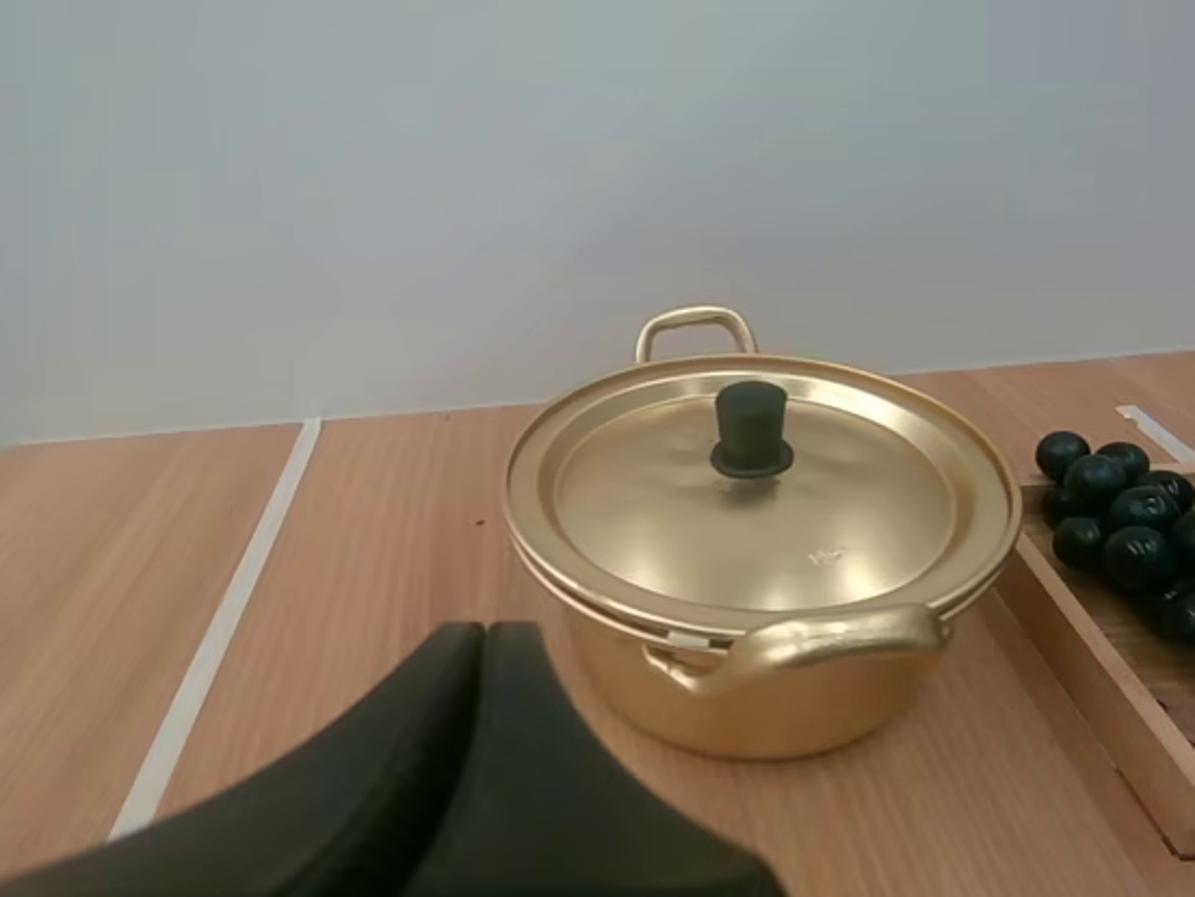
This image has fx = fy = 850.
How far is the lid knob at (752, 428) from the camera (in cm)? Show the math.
Physical span ≈ 3.1 cm
Endpoints: (752, 382), (752, 477)
Span in pixels = 477 - 382 = 95 px
Depth = focal length * physical span / span in pixels = 850 * 3.1 / 95 = 27.7 cm
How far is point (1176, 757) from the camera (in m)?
0.24
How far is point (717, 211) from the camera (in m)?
0.45
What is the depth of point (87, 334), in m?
0.47
